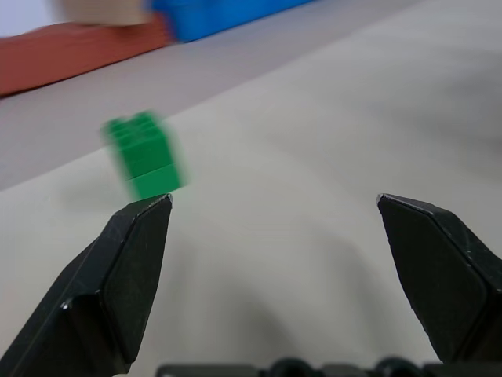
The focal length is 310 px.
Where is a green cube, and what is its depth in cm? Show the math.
Position in the image: (146, 155)
Endpoints: (120, 163), (170, 145)
Apparent size = sqrt((170 - 120)^2 + (163 - 145)^2) = 53 px
True size: about 2.9 cm
Distance from the camera = focal length * true size / apparent size = 310 * 2.9 / 53 = 17.0 cm
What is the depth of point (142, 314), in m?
0.074
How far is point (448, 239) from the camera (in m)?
0.070
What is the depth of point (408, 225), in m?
0.087
